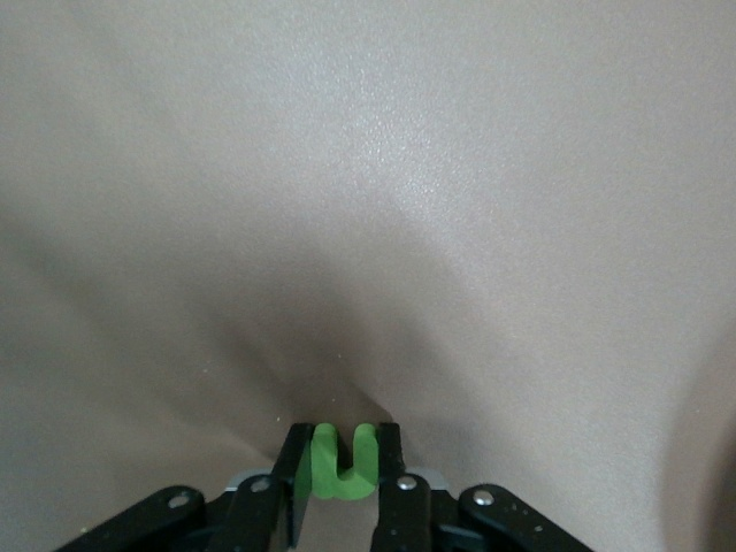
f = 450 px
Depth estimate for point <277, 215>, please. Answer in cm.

14.6 centimeters

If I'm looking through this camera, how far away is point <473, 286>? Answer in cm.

15.2 centimeters

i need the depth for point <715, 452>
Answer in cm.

16.4 centimeters

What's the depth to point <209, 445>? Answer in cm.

15.5 centimeters

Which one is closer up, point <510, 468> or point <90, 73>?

point <90, 73>

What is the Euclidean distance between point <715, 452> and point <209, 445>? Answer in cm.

18.5 centimeters

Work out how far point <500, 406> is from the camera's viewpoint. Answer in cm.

15.8 centimeters

